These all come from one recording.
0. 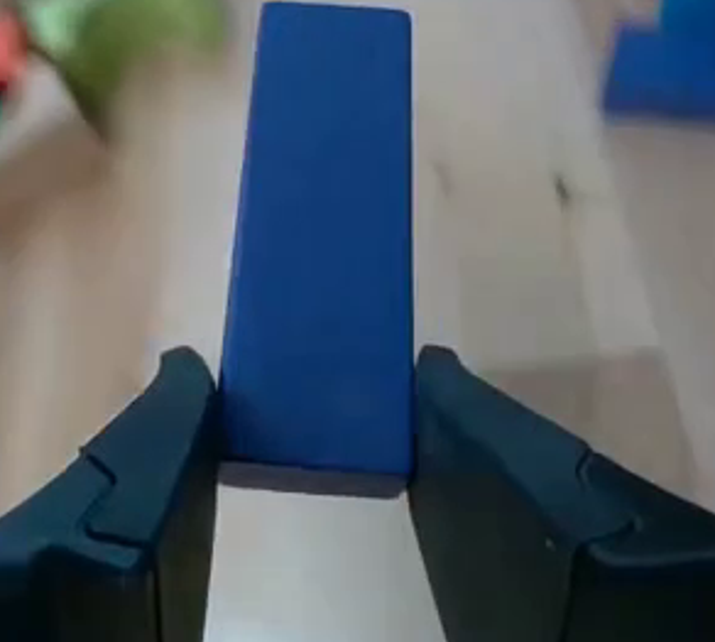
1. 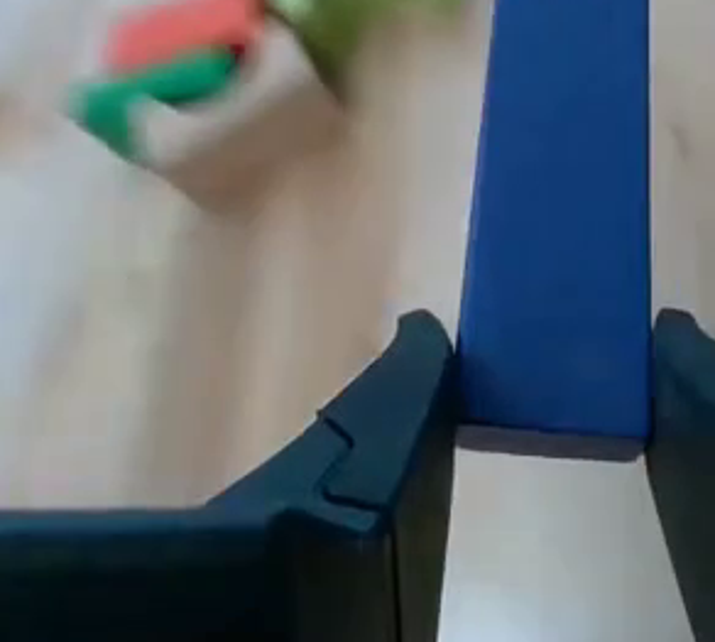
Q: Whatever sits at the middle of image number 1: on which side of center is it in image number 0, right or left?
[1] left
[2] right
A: 1
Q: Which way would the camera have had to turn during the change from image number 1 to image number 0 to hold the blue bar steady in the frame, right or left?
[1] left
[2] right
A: 1
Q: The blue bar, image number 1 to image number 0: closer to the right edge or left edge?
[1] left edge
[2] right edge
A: 1
